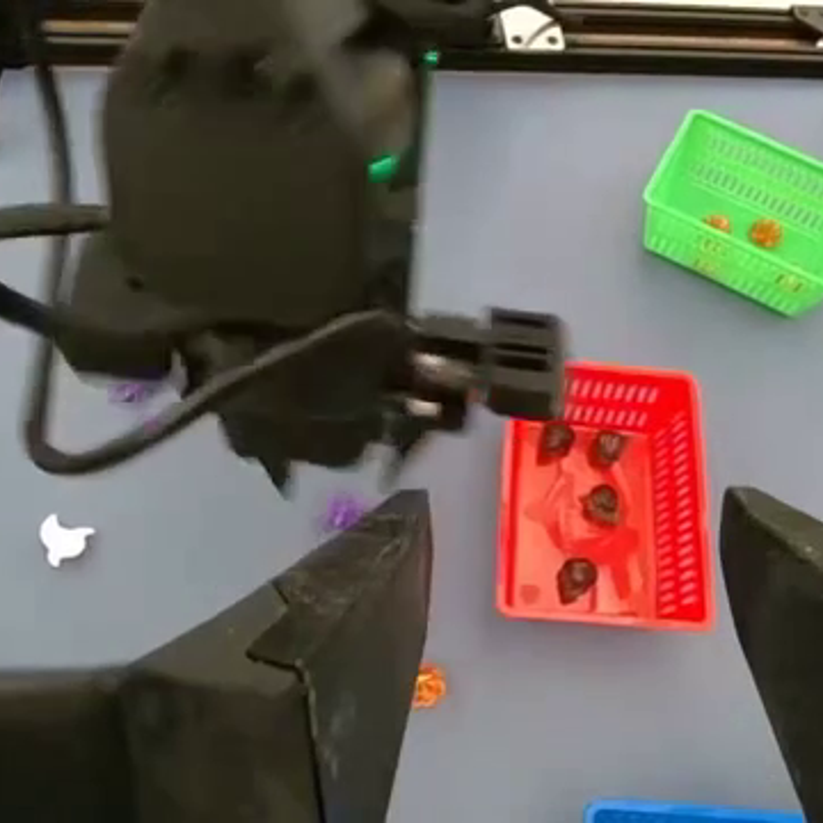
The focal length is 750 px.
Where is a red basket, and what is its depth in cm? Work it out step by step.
Pixel: (650, 593)
Edges: (501, 497), (705, 497)
Span in the image = 705 - 501 = 204 px
Actual span ~ 11.7 cm
Depth = focal length * actual span / span in the image = 750 * 11.7 / 204 = 43.0 cm
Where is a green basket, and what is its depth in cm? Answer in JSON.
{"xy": [730, 174], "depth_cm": 58.6}
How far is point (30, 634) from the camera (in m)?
0.391
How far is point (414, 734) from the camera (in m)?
0.393
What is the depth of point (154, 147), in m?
0.160
